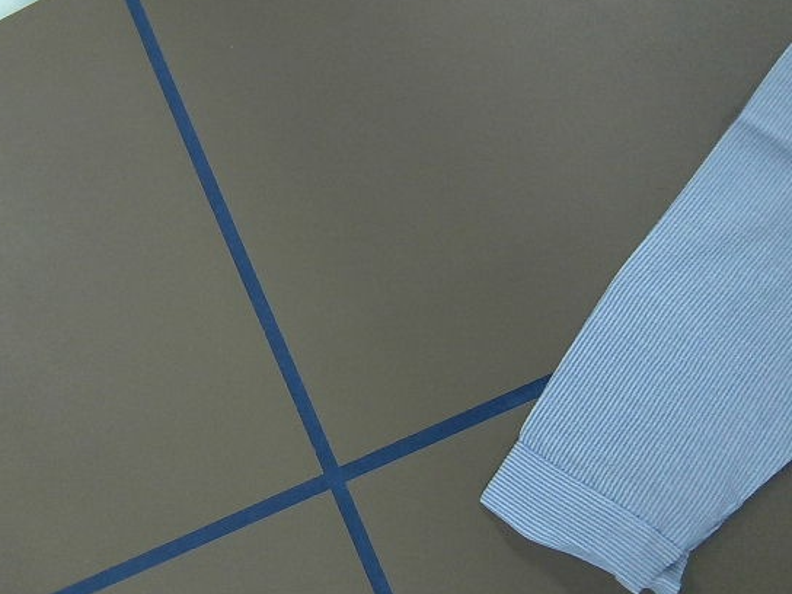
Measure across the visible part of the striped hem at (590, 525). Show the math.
Real size ≈ 3.8 cm
Edge pixels: (572, 555), (608, 499)
Size in the image = √((608 − 572)² + (555 − 499)²) = 67 px
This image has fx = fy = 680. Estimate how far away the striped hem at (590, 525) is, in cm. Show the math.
Distance = focal length × real size / size in the image = 680 × 3.8 / 67 = 38.6 cm
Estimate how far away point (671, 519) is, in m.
0.376
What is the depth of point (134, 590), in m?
0.427
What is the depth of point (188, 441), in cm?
43.6
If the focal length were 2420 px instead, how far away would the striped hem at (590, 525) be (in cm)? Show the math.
Distance = focal length × real size / size in the image = 2420 × 3.8 / 67 = 137.3 cm
